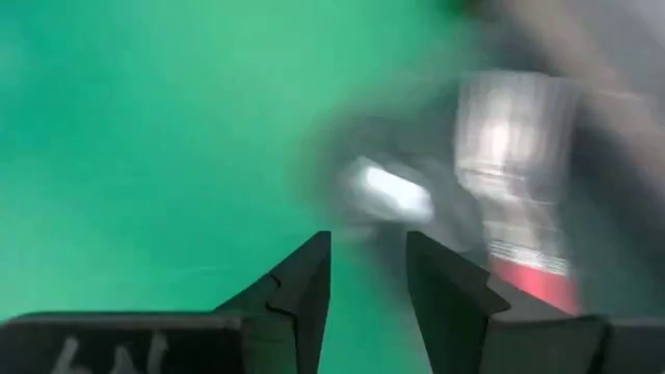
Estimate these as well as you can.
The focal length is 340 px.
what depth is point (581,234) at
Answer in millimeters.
Measured from the camera, point (581,234) is 177mm away.
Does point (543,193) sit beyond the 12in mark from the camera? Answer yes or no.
No.
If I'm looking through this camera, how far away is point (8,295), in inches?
Point (8,295) has a depth from the camera of 8.7in.
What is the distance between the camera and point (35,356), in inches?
Measured from the camera, point (35,356) is 1.3in away.
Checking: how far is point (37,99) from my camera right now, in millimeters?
Point (37,99) is at a depth of 243mm.
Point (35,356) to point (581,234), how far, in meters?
The vector from point (35,356) to point (581,234) has a length of 0.215m.
